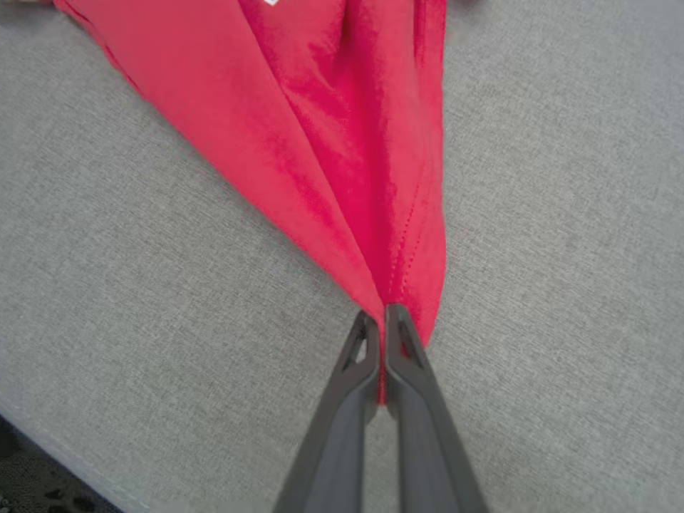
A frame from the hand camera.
Q: When you look at this picture and think about how far things are from the camera, which would you say is nearer, the point at (x=139, y=268) or the point at (x=590, y=100)?
A: the point at (x=139, y=268)
Q: Work out how far the point at (x=210, y=34) is from the camera's viewpoint. Give it in meters. Round it.
A: 0.16 m
Q: Tell me the distance from the camera to the point at (x=589, y=75). Give it in meters. Round it.
A: 0.19 m
